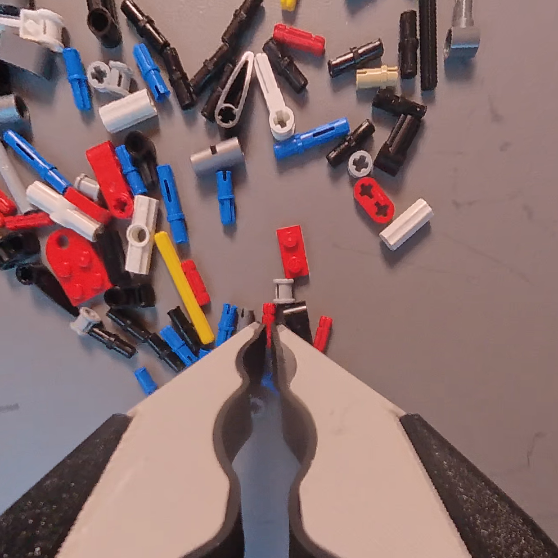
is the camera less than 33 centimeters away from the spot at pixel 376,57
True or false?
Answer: True
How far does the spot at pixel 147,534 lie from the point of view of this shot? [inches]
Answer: 2.5 inches
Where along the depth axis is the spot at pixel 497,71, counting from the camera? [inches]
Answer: 6.1 inches
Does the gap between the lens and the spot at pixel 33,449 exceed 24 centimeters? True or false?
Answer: False
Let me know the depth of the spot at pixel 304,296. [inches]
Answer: 6.2 inches
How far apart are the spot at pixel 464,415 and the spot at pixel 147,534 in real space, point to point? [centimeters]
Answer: 12.7 centimeters
